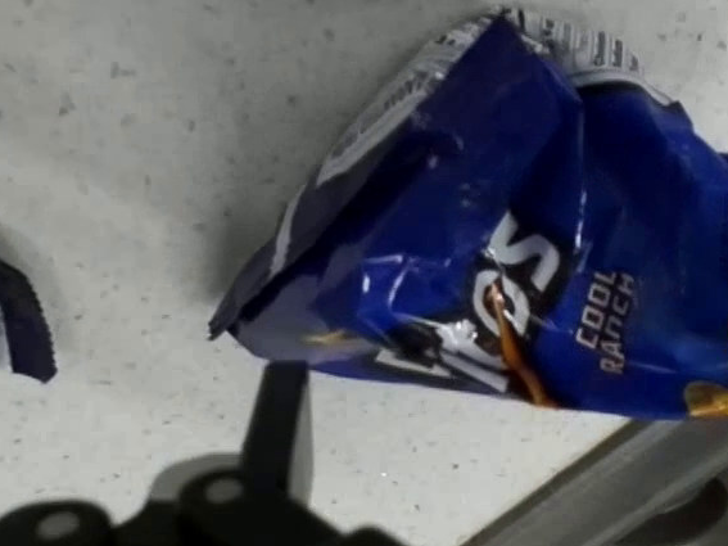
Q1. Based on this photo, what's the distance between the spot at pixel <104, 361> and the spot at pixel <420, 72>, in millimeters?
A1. around 140 millimeters

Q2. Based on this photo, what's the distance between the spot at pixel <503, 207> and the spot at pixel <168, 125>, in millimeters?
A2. around 82 millimeters

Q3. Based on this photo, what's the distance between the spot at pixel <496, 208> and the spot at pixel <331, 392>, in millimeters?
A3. around 116 millimeters

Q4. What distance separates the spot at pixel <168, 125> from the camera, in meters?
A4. around 0.215 meters

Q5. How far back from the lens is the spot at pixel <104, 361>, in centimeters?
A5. around 26.6 centimeters

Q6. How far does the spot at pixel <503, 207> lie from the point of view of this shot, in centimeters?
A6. around 18.2 centimeters

